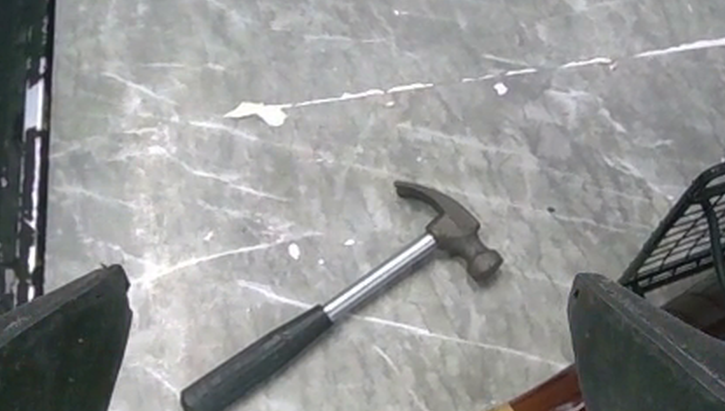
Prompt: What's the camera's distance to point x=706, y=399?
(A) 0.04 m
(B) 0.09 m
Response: B

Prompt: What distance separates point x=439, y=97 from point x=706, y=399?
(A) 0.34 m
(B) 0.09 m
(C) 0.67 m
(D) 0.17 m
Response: A

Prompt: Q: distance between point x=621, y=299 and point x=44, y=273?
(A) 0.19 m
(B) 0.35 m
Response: B

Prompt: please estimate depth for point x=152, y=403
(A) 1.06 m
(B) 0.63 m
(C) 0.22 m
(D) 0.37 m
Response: D

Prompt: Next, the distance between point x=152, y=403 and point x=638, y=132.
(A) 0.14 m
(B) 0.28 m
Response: B

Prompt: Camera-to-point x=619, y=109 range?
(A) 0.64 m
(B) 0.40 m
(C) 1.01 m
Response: B

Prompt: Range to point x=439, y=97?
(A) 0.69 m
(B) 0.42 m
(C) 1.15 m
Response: B

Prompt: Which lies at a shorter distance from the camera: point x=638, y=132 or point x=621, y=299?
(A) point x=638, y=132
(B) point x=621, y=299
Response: B

